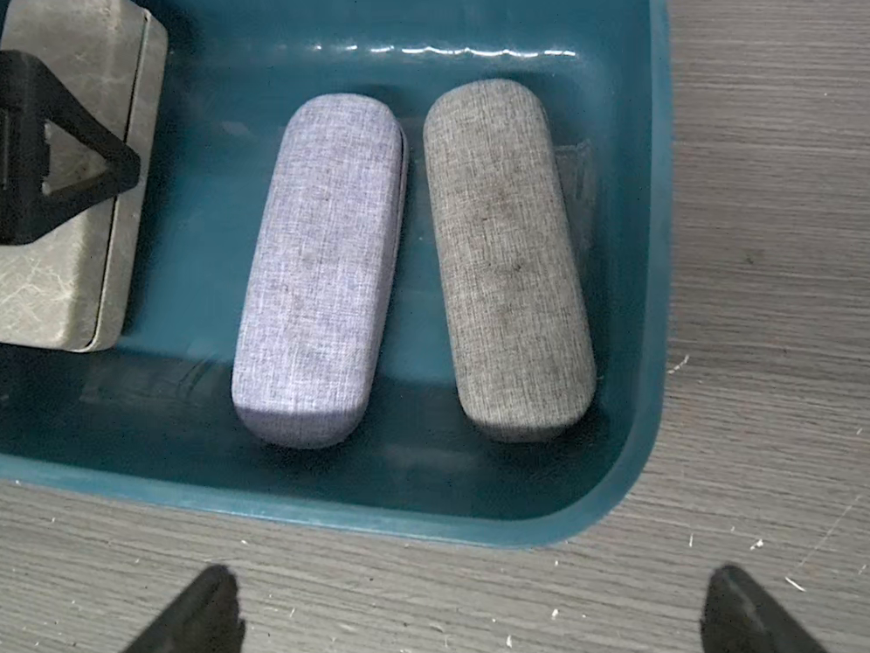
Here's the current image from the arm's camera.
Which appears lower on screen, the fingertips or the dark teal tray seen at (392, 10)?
The fingertips are lower in the photo.
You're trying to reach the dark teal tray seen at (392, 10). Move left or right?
Going by the photo, left.
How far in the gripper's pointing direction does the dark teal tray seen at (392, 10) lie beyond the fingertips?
Roughly 11 in.
